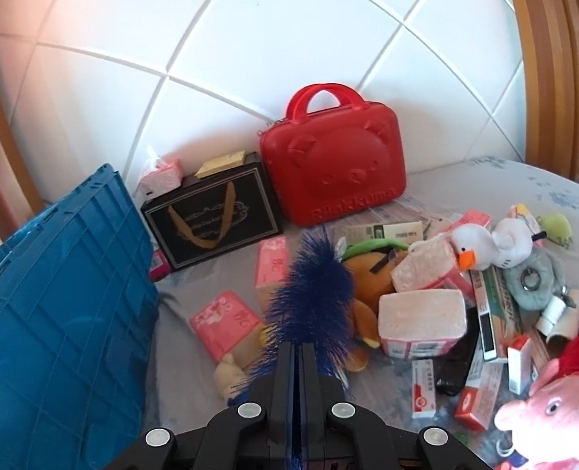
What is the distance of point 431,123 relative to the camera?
0.754 meters

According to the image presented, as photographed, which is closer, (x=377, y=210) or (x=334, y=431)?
(x=334, y=431)

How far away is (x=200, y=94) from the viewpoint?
62.1 cm

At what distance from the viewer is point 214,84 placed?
61.7 cm

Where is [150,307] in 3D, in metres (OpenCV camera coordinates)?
(-0.235, 0.115, 0.449)

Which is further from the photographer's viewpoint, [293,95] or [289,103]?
[293,95]

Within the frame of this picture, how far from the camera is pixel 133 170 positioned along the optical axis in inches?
26.18

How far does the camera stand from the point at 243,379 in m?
0.339

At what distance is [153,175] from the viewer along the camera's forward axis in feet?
1.873

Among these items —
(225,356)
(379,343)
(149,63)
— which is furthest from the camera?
(149,63)

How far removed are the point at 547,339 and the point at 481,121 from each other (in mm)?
775

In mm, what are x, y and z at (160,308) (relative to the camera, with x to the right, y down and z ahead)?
(-267, 145, 556)

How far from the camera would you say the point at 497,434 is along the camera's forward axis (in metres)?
0.210

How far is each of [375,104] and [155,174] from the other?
19.30 inches

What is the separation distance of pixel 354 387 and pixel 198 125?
0.635 metres

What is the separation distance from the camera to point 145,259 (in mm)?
474

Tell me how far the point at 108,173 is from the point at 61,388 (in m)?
0.382

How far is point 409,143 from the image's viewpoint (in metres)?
0.773

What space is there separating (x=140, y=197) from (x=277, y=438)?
64.1 cm

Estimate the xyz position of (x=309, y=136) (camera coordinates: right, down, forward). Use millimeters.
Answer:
(38, -195, 561)

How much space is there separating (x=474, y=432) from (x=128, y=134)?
2.811ft

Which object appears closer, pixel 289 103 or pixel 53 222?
pixel 53 222

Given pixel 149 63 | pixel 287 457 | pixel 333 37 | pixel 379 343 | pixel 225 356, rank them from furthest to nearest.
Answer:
pixel 333 37 > pixel 149 63 > pixel 225 356 > pixel 379 343 > pixel 287 457
